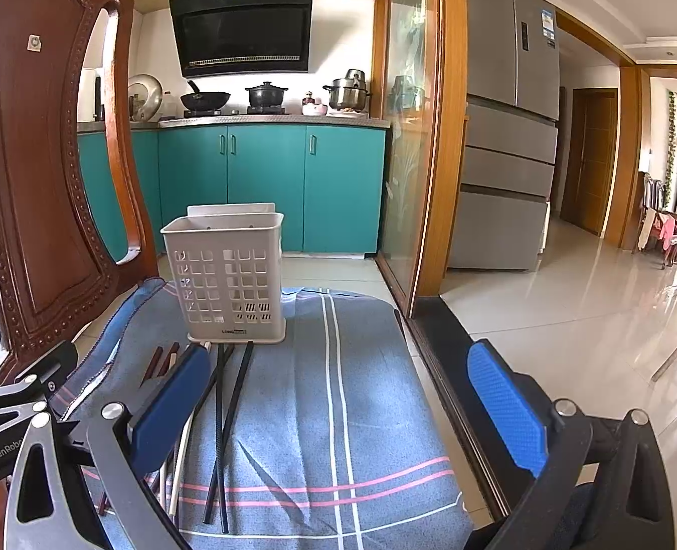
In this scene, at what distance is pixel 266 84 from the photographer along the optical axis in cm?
149.6

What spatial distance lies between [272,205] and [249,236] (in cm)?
7.6

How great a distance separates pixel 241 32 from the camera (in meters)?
1.371

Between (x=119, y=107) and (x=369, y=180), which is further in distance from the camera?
(x=369, y=180)

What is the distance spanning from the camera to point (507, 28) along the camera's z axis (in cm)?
107.6

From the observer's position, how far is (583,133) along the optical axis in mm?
2978

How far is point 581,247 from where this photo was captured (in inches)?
95.51

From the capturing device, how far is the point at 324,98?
1753 millimetres

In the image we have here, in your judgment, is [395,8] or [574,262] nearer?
[395,8]

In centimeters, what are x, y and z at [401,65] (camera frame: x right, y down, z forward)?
(31.7, -103.5, 126.0)

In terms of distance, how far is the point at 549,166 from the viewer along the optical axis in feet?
4.682

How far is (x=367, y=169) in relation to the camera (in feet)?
5.092

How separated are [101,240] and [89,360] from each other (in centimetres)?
15.6

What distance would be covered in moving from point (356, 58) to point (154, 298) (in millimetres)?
1994

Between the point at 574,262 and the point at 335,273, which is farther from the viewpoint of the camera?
the point at 574,262

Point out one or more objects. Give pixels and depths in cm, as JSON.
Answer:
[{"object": "fridge", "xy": [510, 131], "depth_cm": 133.9}]

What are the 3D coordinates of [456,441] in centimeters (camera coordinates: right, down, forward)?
(30.9, 44.7, 69.1)

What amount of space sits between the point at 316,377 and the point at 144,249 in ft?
1.067
